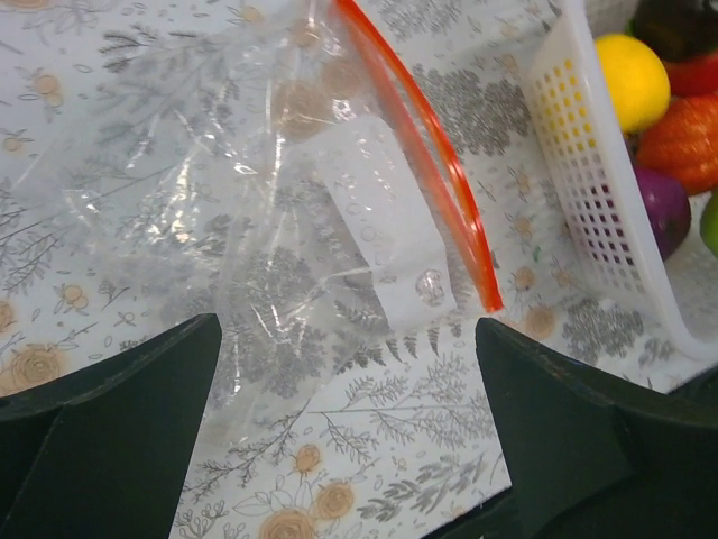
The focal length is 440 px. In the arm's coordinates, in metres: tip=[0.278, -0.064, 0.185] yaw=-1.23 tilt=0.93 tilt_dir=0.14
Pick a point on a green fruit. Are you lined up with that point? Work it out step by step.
Green fruit: at (709, 219)
Going straight down, the gripper lands at: (286, 305)
Offset right in the image ≈ 0.323 m
Offset up in the image ≈ 0.067 m
Image right, in the arm's axes = (cos(yaw), sin(yaw)) = (cos(-1.23), sin(-1.23)) = (0.334, -0.942)
Image up, in the arm's axes = (-sin(yaw), cos(yaw)) = (0.942, 0.334)
Move = offset right × image right + offset up × image up = 0.323 × (0.334, -0.942) + 0.067 × (0.942, 0.334) = (0.171, -0.282) m
Target = tip + move = (0.278, -0.064) + (0.171, -0.282) = (0.449, -0.346) m
Length of the move = √(0.171² + (-0.282)²) = 0.330 m
Lined up (within 0.02 m)? 0.330 ≥ 0.02, so no
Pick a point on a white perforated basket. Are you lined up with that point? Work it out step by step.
White perforated basket: at (564, 84)
Going straight down, the gripper lands at: (286, 305)
Offset right in the image ≈ 0.172 m
Offset up in the image ≈ 0.147 m
Image right, in the arm's axes = (cos(yaw), sin(yaw)) = (cos(-1.23), sin(-1.23)) = (0.334, -0.942)
Image up, in the arm's axes = (-sin(yaw), cos(yaw)) = (0.942, 0.334)
Move = offset right × image right + offset up × image up = 0.172 × (0.334, -0.942) + 0.147 × (0.942, 0.334) = (0.196, -0.113) m
Target = tip + move = (0.278, -0.064) + (0.196, -0.113) = (0.474, -0.177) m
Length of the move = √(0.196² + (-0.113)²) = 0.226 m
Lined up (within 0.02 m)? 0.226 ≥ 0.02, so no
